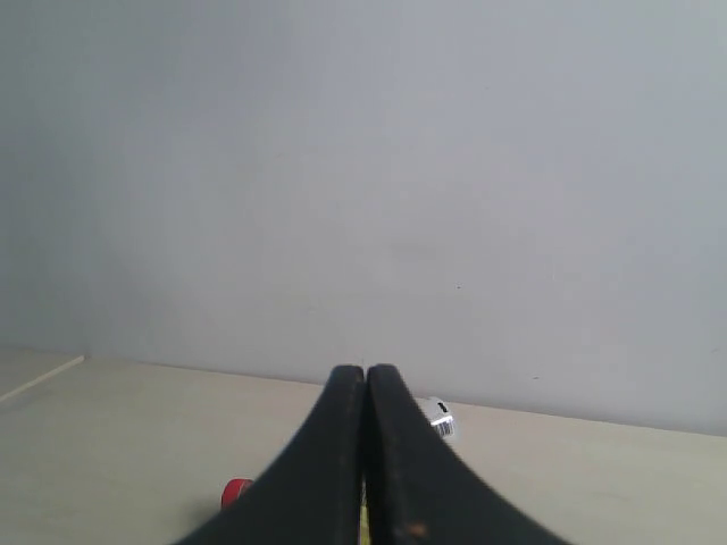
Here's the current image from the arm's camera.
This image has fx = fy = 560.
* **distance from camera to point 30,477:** 71.7 centimetres
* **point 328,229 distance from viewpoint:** 79.6 centimetres
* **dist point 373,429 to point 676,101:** 62.2 centimetres
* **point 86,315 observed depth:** 104.8 centimetres
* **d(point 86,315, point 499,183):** 79.6 centimetres
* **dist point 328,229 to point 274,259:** 10.9 centimetres
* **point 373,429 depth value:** 9.5 centimetres
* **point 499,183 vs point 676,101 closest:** point 676,101
